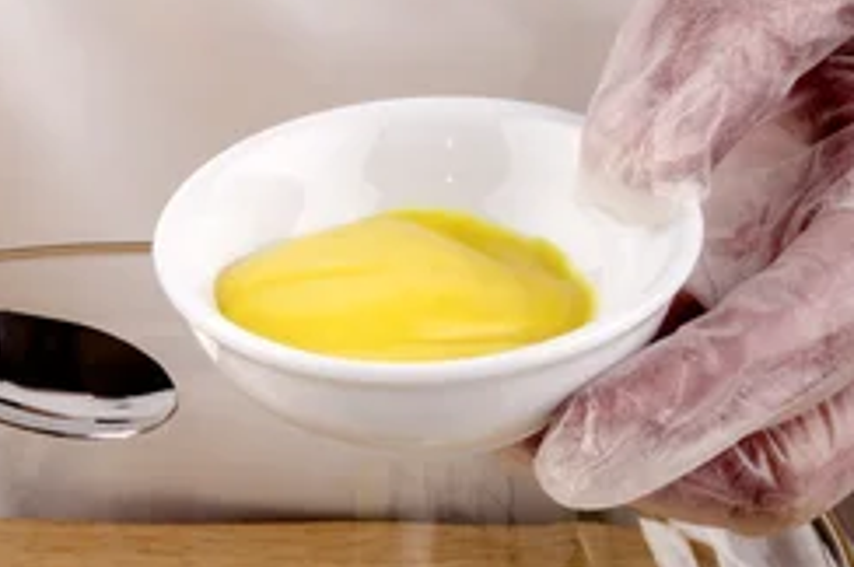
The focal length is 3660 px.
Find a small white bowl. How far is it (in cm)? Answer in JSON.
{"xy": [393, 180], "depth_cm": 62.1}
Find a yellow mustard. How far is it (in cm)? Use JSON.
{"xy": [407, 288], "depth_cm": 57.3}
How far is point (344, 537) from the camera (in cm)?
68.1
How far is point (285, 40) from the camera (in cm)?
74.1
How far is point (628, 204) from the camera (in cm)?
59.6
